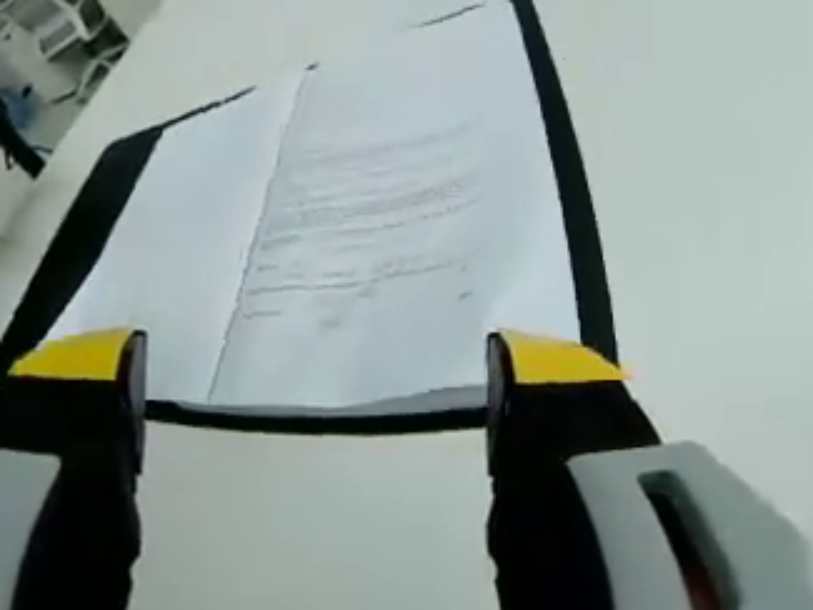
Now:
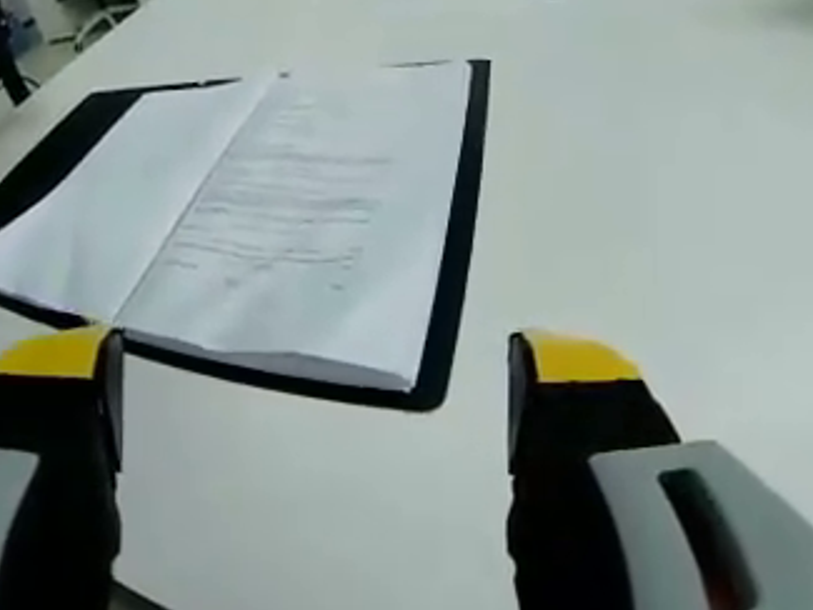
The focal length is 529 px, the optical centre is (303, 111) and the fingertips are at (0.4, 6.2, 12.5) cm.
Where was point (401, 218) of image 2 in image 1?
[505, 190]
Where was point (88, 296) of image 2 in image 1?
[169, 378]
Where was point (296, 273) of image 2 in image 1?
[405, 291]
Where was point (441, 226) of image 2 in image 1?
[551, 189]
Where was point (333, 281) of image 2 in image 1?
[455, 289]
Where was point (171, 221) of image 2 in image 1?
[239, 266]
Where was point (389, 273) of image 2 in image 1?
[515, 261]
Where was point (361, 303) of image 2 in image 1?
[495, 306]
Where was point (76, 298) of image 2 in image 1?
[155, 383]
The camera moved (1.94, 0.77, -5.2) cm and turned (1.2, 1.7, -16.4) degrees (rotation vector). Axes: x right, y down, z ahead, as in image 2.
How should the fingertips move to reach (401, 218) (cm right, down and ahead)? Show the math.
Match in image 1: (505, 190)
Lens distortion: too large to triangulate
Depth by eye ~ 30.8 cm
Right of the camera ~ 5.8 cm
Down from the camera ~ 6.4 cm
From the fingertips = (right, down, depth) - fingertips = (5.8, 6.4, 30.8) - (0.4, 6.2, 12.5) = (5.4, 0.2, 18.3) cm
Between the fingers? no
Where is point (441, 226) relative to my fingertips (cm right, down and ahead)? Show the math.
Match in image 1: (551, 189)
Lens distortion: too large to triangulate
Depth by eye ~ 29.8 cm
Right of the camera ~ 8.1 cm
Down from the camera ~ 6.7 cm
From the fingertips = (right, down, depth) - fingertips = (8.1, 6.7, 29.8) - (0.4, 6.2, 12.5) = (7.7, 0.5, 17.3) cm
Between the fingers? no
